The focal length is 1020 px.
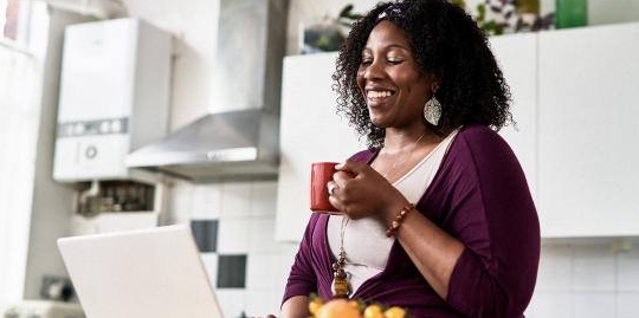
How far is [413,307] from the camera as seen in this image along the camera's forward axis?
1.49 m

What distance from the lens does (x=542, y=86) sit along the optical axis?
11.4 ft

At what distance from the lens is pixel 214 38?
14.9 feet

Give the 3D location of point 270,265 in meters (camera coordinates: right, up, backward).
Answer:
(-0.20, -0.44, -4.23)

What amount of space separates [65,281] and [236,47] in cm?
133

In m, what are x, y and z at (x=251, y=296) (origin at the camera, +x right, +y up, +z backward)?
(-0.28, -0.57, -4.23)

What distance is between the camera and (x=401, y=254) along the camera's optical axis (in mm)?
1510

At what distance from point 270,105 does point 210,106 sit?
0.27m

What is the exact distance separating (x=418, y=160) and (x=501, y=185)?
20cm

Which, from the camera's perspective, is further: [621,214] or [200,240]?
[200,240]

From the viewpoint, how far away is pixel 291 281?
1785 mm

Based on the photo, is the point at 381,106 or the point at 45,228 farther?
the point at 45,228

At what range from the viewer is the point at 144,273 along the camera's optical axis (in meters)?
1.46

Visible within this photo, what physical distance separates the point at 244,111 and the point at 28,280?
1.22 meters

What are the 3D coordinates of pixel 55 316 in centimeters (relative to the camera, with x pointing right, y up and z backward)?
(-104, -62, -402)

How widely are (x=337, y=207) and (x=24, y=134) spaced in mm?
3332

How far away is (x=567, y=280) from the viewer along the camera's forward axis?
3675mm

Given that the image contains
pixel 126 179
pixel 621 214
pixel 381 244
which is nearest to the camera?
pixel 381 244

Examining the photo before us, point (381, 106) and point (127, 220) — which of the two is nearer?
point (381, 106)

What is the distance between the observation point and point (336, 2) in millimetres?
4276

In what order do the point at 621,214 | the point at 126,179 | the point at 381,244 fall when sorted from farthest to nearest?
1. the point at 126,179
2. the point at 621,214
3. the point at 381,244

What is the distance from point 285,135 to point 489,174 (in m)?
2.49

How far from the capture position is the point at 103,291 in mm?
1544
